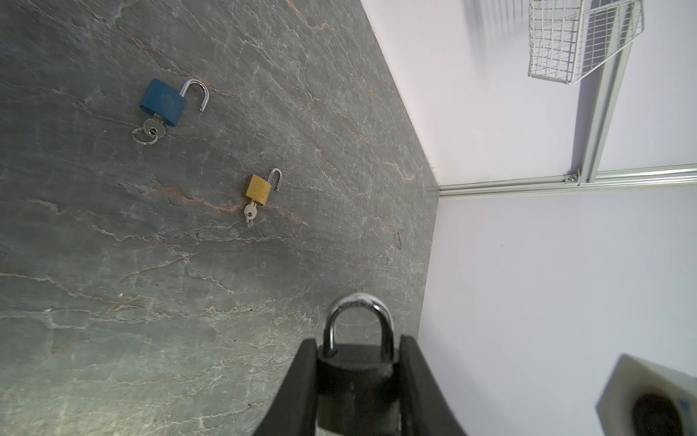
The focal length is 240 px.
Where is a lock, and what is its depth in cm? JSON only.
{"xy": [357, 370], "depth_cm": 7.8}
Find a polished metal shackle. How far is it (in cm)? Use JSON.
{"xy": [359, 298], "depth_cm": 8.9}
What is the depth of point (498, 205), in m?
0.78
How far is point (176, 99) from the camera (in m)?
0.20
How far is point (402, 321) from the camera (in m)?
0.59
